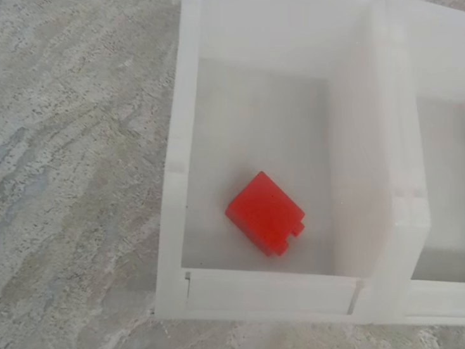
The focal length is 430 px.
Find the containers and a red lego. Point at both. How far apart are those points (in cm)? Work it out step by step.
Containers: pixel (389, 0), depth ~ 26.2 cm
Red lego: pixel (265, 213), depth ~ 25.9 cm
Offset across the image ~ 14.4 cm
Depth offset = 26.2 - 25.9 = 0.3 cm
Straight-line distance = sqrt(offset across the image**2 + depth offset**2) = sqrt(14.4**2 + 0.3**2) = 14.4 cm
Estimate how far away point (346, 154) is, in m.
0.275
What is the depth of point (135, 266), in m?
0.247
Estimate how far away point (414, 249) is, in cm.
21.9
